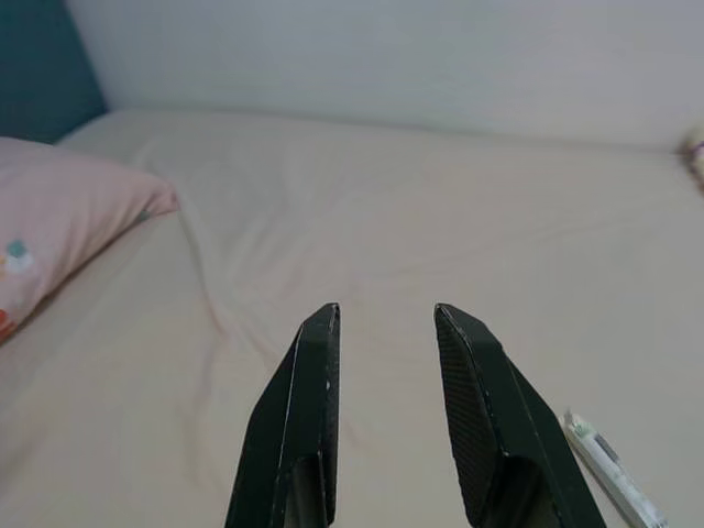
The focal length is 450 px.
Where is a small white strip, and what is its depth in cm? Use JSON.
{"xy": [605, 469], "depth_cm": 37.8}
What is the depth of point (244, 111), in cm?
97.8
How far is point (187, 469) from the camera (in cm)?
40.7
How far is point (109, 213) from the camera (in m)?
0.639
